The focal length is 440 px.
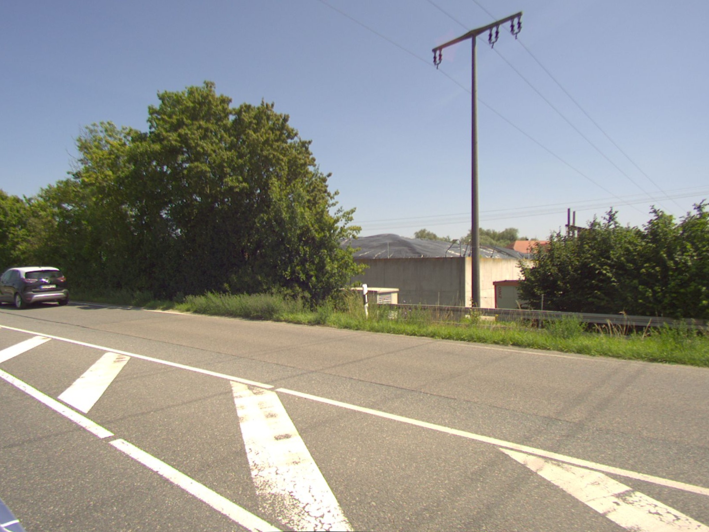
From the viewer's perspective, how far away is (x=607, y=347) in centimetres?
779

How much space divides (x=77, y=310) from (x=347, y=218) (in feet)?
35.1

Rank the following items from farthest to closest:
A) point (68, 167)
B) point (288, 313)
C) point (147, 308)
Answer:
point (68, 167)
point (147, 308)
point (288, 313)

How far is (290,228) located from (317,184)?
313 cm

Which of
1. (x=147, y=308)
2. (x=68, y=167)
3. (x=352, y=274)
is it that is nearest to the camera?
(x=352, y=274)

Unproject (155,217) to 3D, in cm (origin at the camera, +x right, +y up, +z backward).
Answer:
(-885, 212, -1910)

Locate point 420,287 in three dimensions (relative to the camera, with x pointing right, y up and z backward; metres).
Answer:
(3.99, -1.26, -27.50)

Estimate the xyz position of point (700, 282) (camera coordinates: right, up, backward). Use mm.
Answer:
(10204, -467, -13818)

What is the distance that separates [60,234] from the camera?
25347 millimetres

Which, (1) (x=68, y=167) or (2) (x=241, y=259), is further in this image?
(1) (x=68, y=167)

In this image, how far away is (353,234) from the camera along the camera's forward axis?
15.0 m

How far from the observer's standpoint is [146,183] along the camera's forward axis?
655 inches

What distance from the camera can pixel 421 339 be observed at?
9.49 m

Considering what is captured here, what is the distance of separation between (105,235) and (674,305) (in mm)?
23371

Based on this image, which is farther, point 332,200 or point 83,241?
point 83,241

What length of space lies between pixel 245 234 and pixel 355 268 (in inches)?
174

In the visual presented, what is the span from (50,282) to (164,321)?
21.1ft

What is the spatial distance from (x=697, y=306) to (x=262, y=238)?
13.7m

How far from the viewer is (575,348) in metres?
7.96

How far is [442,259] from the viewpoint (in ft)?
87.5

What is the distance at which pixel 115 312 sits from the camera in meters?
15.3

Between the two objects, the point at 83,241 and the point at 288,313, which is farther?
the point at 83,241

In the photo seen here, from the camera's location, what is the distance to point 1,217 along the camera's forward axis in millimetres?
28125
